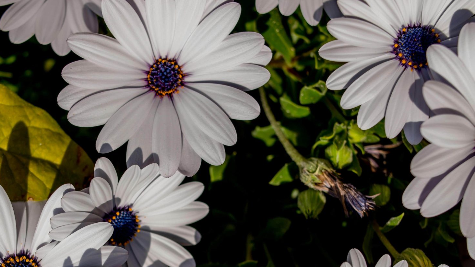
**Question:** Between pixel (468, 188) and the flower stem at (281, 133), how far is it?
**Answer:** 7.4 centimeters

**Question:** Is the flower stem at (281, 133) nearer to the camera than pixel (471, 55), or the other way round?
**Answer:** pixel (471, 55)

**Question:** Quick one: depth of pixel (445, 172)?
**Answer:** 25.9 centimeters

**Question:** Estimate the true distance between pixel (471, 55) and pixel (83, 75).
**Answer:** 10.9 centimeters

